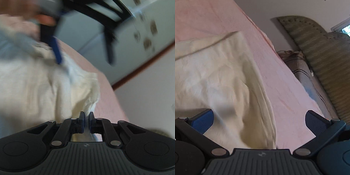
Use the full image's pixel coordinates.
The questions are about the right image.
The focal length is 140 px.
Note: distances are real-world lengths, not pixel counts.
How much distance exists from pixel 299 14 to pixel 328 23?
0.303 m

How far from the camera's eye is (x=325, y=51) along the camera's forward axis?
129.6 cm

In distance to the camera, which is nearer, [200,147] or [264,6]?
[200,147]

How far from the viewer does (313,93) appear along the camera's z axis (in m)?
1.050

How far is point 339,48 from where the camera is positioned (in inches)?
49.60

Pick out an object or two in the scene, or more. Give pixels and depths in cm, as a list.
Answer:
- green padded headboard (340, 67): 138.6 cm
- striped pillow (298, 63): 116.8 cm

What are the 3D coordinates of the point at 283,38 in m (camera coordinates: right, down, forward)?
(0.197, -0.465, 1.305)

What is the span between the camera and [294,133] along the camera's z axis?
0.436 metres

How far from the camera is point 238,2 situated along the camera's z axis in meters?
1.143

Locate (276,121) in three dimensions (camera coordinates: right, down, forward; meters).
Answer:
(0.036, 0.091, 0.374)

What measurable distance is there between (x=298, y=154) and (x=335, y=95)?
5.973 feet

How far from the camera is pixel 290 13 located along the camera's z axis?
1149 mm

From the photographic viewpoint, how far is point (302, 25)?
1175 millimetres

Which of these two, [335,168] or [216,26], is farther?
[216,26]

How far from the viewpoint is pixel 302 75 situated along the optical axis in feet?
3.506

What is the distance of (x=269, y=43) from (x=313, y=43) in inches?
34.09

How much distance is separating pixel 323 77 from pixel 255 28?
1.201 meters

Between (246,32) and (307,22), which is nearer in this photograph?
(246,32)
